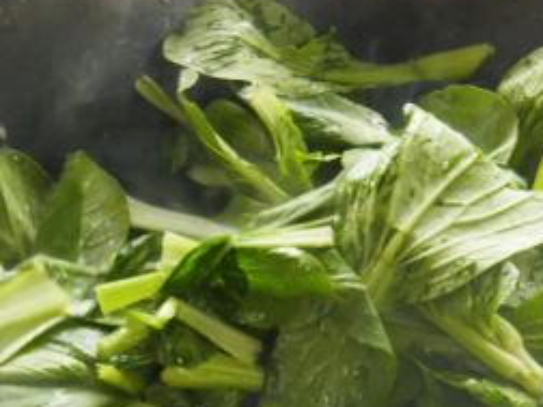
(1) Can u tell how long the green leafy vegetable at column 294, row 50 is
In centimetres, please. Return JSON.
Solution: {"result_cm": 14}
